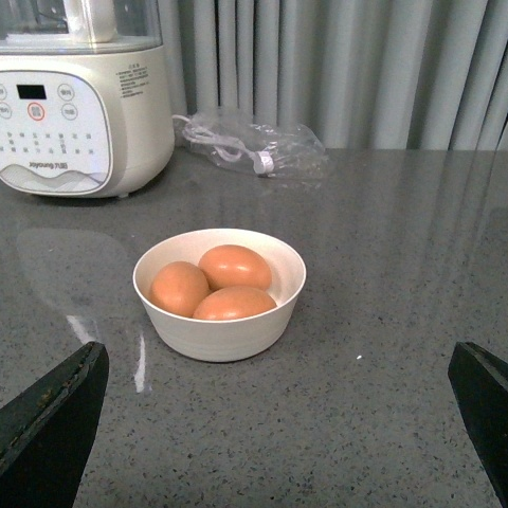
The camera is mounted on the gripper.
<question>Robot self-check: advance 600 mm in gripper direction; still short of the cream kitchen appliance at (x=66, y=107)?</question>
<answer>No</answer>
<question>Robot self-check: advance 300 mm in gripper direction; still short of the egg at (x=233, y=266)?</question>
<answer>No</answer>
<question>Robot self-check: advance 200 mm in gripper direction; still short of the white bowl at (x=220, y=334)?</question>
<answer>No</answer>
<question>To grab the cream kitchen appliance at (x=66, y=107), do I steer left or right?</question>
<answer>Left</answer>
